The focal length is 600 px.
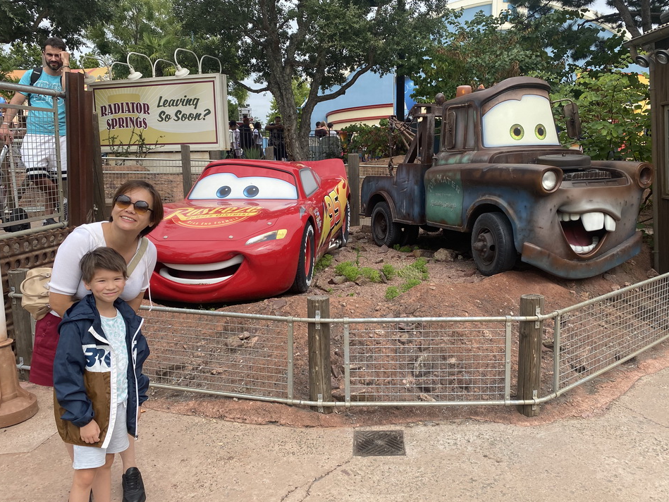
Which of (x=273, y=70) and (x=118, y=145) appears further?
(x=273, y=70)

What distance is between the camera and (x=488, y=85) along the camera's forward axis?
14205mm

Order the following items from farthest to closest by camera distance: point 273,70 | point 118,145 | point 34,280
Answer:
point 273,70 → point 118,145 → point 34,280

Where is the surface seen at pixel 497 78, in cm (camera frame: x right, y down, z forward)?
(384, -406, 1402)

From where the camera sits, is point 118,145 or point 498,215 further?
point 118,145

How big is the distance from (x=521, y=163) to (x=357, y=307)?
8.91ft

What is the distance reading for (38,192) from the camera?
5170mm

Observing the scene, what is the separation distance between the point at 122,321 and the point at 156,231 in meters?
3.20

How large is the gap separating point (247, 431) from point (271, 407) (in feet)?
1.05

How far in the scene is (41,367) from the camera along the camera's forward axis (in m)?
2.81

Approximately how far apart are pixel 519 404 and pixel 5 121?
4.37 metres

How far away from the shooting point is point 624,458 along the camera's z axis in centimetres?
340

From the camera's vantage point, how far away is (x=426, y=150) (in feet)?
26.3

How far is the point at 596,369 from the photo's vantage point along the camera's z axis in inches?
187

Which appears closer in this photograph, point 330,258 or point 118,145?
point 330,258

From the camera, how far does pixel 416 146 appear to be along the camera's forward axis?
8.29 m

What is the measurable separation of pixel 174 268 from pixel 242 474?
8.41ft

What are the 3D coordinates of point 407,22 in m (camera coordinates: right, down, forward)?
(2.03, -6.31, 16.47)

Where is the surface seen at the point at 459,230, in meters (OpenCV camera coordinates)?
(1.49, -0.24, 7.09)

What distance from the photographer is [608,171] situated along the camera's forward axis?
21.6ft

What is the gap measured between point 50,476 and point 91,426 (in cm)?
114

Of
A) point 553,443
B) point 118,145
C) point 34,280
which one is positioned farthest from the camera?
point 118,145

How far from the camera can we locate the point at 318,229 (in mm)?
6575
